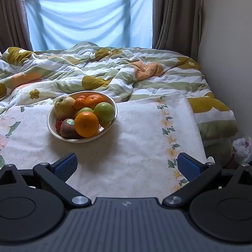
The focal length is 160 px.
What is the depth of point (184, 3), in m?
1.052
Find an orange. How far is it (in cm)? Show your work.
Location: (86, 124)
Endpoints: (80, 112), (92, 136)
Span in pixels = sqrt((92 - 80)^2 + (136 - 112)^2) = 27 px
Physical span: about 5.9 cm
Distance = focal length * physical span / span in pixels = 160 * 5.9 / 27 = 35.0 cm
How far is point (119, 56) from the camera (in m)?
1.129
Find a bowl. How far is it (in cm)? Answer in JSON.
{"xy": [51, 122], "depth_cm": 40.6}
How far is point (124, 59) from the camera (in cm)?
108.6
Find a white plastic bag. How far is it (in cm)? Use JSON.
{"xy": [244, 148], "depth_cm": 64.5}
